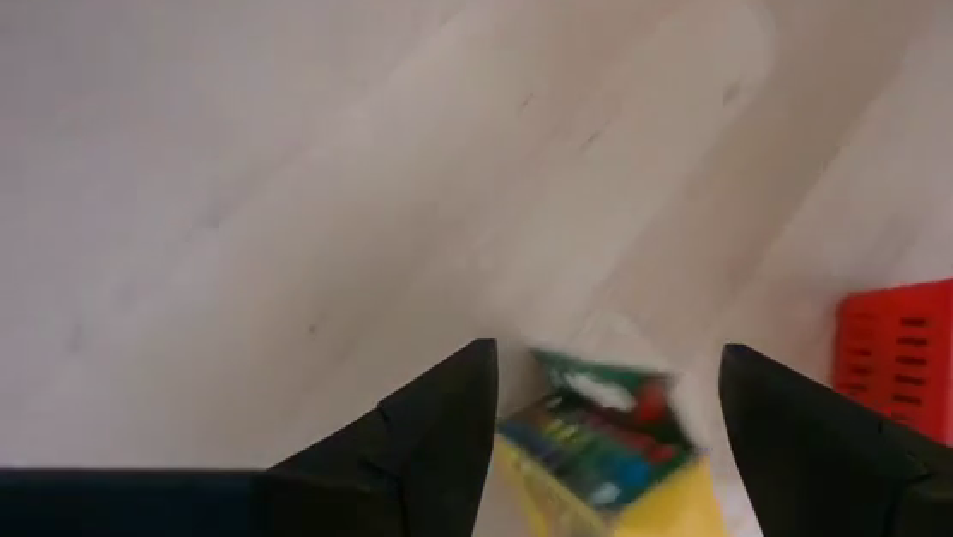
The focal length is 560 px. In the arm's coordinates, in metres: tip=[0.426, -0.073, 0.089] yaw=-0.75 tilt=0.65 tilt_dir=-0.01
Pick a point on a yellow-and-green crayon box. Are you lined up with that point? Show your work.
Yellow-and-green crayon box: pixel (585, 424)
Spot straight below the gripper: (466, 346)
Gap right in the image ≈ 0.020 m
Gap up in the image ≈ -0.021 m
Image right, in the arm's axes = (cos(yaw), sin(yaw)) = (cos(-0.75), sin(-0.75)) = (0.732, -0.682)
Image up, in the arm's axes = (-sin(yaw), cos(yaw)) = (0.682, 0.732)
Move = gap right · image right + gap up · image up = 0.020 · (0.732, -0.682) + (-0.021) · (0.682, 0.732) = (0.000, -0.029) m
Goal = tip + move = (0.426, -0.073) + (0.000, -0.029) = (0.426, -0.102) m
Length of the move = √(0.000² + (-0.029)²) = 0.029 m
Lined up (within 0.02 m)? 0.029 ≥ 0.02, so no
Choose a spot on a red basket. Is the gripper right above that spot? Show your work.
Red basket: pixel (904, 325)
Spot straight below the gripper: (466, 346)
Gap right in the image ≈ 0.165 m
Gap up in the image ≈ 0.005 m
Image right, in the arm's axes = (cos(yaw), sin(yaw)) = (cos(-0.75), sin(-0.75)) = (0.732, -0.682)
Image up, in the arm's axes = (-sin(yaw), cos(yaw)) = (0.682, 0.732)
Move = gap right · image right + gap up · image up = 0.165 · (0.732, -0.682) + 0.005 · (0.682, 0.732) = (0.124, -0.109) m
Goal = tip + move = (0.426, -0.073) + (0.124, -0.109) = (0.550, -0.182) m
Length of the move = √(0.124² + (-0.109)²) = 0.165 m
Lined up (within 0.02 m)? 0.165 ≥ 0.02, so no
